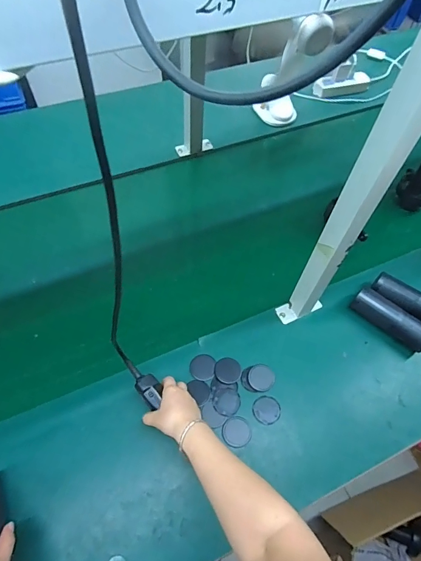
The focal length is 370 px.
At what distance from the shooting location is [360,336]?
2.456ft

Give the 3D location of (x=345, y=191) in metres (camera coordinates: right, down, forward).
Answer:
(0.182, -0.117, 0.496)

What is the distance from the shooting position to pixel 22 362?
0.711 metres

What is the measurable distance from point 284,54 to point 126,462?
3.323 feet

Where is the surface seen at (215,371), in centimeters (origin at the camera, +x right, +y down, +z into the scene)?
(1.1, 17.6, 68.7)

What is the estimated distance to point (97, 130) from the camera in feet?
0.797

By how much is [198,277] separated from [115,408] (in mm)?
321

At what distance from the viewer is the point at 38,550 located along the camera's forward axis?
1.758 feet

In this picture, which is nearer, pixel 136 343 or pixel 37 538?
pixel 37 538

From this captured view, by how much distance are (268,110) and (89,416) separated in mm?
947

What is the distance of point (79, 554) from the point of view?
0.539 metres

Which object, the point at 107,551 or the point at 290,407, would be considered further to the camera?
the point at 290,407

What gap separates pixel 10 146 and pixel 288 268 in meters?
0.917

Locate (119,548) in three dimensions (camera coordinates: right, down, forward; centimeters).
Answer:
(-14.0, 41.5, 54.3)

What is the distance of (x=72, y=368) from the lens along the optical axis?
2.322 ft

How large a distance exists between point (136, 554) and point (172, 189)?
33.55 inches

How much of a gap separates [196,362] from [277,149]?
787 millimetres

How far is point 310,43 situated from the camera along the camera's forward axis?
865 mm

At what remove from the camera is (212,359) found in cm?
70.0

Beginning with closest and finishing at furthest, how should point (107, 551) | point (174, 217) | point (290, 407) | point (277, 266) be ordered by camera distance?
point (107, 551), point (290, 407), point (277, 266), point (174, 217)

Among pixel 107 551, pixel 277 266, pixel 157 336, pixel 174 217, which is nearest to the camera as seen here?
pixel 107 551

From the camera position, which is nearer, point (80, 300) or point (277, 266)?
point (80, 300)

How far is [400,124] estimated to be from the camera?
1.275ft
